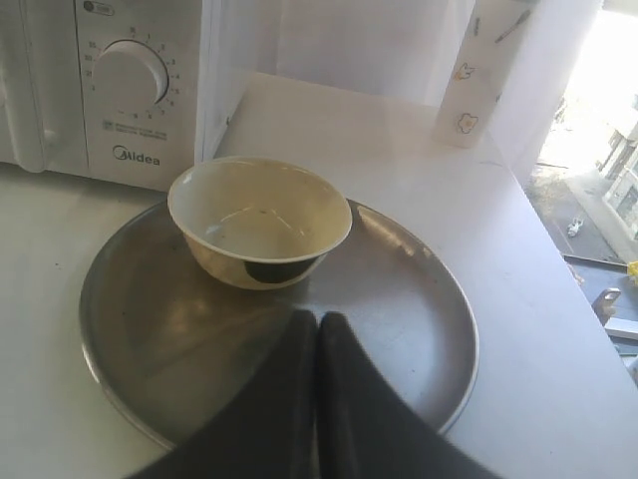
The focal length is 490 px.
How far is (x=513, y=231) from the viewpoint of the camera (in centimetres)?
47.9

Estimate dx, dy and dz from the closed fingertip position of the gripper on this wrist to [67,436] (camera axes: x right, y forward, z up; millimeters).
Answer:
(-125, 128, -77)

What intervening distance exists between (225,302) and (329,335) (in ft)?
0.796

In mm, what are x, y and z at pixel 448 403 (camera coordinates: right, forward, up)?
(75, 286, -107)

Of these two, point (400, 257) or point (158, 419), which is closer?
point (158, 419)

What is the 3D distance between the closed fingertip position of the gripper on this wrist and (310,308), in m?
0.223

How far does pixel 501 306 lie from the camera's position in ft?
1.264

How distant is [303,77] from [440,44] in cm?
21.1

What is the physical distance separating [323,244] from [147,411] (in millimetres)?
158

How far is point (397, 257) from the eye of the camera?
39.8cm

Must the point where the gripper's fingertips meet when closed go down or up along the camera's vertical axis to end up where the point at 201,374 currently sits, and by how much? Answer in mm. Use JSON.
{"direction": "down", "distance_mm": 58}

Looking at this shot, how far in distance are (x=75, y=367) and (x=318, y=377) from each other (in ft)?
0.769

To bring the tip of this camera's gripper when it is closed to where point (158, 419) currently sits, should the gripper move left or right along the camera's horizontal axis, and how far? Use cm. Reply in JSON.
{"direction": "left", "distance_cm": 8.1}

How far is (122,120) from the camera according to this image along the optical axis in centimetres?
36.0

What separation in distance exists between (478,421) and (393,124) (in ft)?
1.357

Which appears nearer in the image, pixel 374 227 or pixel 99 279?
pixel 99 279

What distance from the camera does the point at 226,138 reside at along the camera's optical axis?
523mm

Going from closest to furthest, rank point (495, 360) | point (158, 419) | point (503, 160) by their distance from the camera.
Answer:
1. point (158, 419)
2. point (495, 360)
3. point (503, 160)

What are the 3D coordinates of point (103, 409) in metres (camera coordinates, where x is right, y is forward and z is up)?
(-0.114, 0.262, -0.101)

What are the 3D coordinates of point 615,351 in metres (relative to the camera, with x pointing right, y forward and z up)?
(0.221, 0.368, -0.098)

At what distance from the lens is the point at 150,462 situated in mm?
245

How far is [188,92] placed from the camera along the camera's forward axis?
347mm

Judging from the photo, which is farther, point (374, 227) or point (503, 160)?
point (503, 160)

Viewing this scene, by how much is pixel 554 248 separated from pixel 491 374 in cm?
18.9

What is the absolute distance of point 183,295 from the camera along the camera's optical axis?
0.329 metres

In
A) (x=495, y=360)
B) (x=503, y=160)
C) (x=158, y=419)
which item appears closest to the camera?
(x=158, y=419)

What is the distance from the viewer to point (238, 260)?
29.9 centimetres
